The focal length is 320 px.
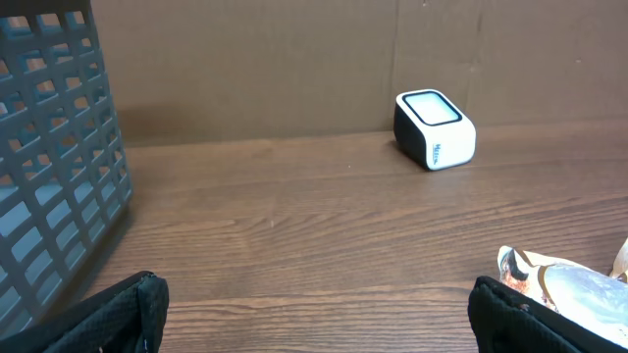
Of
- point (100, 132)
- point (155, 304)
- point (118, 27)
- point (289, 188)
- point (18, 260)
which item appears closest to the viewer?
point (155, 304)

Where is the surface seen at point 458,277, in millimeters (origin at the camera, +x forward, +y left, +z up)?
(305, -138, -97)

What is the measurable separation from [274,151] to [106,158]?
0.283 m

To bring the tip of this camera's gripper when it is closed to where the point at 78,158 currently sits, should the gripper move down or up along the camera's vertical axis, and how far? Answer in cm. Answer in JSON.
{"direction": "up", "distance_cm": 5.2}

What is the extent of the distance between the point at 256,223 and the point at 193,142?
33.7 cm

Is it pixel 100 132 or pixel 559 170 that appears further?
pixel 559 170

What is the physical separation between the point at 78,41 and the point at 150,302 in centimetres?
31.2

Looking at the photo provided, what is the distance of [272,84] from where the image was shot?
592 mm

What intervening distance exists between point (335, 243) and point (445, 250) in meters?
0.118

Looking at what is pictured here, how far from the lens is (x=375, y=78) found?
0.585 meters

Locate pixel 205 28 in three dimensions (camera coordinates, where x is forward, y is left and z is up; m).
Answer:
(0.544, 0.189, 0.255)

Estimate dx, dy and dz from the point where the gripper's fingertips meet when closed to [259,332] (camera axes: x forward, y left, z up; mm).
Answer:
(171, 46, -97)

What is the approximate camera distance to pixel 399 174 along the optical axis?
1.570 ft

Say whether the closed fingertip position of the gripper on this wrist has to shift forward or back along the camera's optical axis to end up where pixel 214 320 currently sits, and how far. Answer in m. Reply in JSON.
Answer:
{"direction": "forward", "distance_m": 0.183}

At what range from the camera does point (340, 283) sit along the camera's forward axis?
30.6 centimetres

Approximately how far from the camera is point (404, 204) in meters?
0.413

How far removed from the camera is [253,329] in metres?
0.269

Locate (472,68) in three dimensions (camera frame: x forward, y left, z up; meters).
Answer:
(0.575, -0.285, 0.199)

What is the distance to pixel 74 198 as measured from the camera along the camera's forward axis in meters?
0.277

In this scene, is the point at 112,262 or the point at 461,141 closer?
the point at 112,262

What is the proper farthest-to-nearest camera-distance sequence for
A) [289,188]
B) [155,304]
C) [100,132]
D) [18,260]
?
[289,188] > [100,132] > [18,260] > [155,304]

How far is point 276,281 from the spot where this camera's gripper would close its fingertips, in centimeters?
23.1

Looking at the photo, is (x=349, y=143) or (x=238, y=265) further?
(x=349, y=143)

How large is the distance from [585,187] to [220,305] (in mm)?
478

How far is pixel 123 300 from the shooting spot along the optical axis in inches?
3.05

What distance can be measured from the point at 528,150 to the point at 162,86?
25.81 inches

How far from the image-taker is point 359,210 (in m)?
0.407
